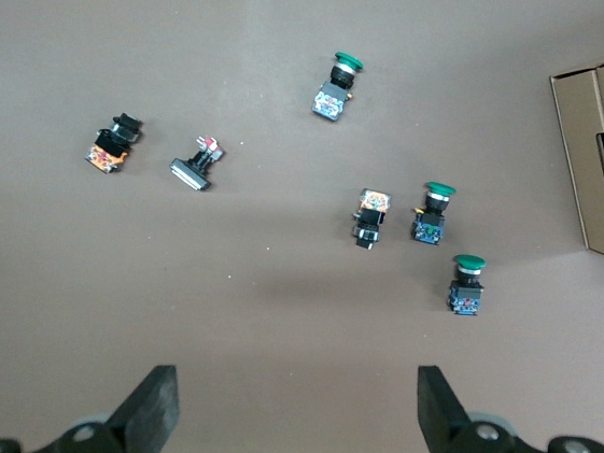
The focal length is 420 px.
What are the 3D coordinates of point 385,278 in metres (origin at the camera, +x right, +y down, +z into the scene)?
(0.116, 0.071, 0.570)

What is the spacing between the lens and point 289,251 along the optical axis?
56.8 centimetres

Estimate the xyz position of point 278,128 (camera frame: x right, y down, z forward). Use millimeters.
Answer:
(-30, -126, 539)

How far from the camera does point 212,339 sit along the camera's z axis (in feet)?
1.95

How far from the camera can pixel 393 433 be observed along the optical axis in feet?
2.01

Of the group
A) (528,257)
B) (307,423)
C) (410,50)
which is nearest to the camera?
(410,50)

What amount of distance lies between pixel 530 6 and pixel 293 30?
296mm

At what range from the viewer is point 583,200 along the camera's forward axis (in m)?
0.53

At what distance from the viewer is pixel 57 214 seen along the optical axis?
57.0cm

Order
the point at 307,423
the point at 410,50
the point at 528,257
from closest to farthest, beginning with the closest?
the point at 410,50, the point at 528,257, the point at 307,423

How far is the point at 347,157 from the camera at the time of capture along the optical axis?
54.2cm

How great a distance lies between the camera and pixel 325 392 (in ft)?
1.98

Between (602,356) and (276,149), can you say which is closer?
(276,149)

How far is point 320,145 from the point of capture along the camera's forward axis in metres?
0.54

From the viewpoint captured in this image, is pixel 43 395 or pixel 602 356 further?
pixel 43 395

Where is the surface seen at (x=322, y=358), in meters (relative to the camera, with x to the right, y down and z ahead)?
(0.030, 0.189, 0.595)

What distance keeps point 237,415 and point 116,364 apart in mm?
190

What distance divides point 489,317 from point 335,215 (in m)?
0.26

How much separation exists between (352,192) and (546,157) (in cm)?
26.0

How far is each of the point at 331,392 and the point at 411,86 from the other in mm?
438

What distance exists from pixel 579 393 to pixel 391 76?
531 mm

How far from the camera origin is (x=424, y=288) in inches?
22.47

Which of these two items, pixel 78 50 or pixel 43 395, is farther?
pixel 43 395
